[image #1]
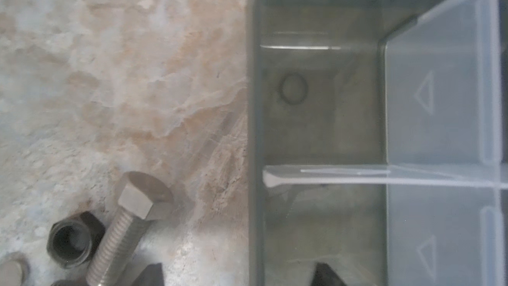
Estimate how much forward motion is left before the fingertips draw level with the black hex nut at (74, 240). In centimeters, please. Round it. about 3 cm
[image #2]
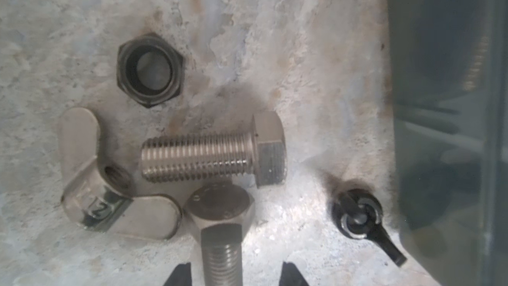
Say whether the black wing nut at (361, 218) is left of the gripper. no
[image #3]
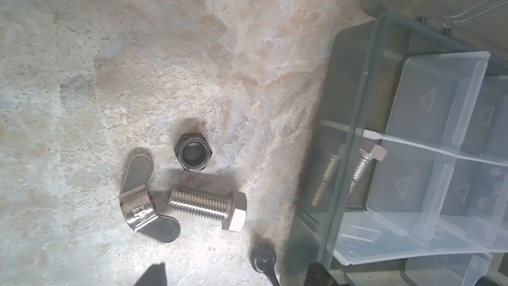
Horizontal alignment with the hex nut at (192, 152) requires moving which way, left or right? left
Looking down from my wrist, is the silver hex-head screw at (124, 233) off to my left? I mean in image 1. yes
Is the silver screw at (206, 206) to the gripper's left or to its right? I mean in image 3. left
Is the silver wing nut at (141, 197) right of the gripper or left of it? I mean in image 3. left
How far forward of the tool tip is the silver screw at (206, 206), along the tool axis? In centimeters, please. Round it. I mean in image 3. about 7 cm
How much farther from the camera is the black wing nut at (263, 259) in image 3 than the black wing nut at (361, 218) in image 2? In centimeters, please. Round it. 9 cm
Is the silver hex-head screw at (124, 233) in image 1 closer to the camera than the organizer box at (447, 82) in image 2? no
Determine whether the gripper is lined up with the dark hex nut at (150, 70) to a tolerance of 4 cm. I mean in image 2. no
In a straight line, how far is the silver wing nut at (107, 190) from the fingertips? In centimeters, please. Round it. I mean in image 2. about 5 cm
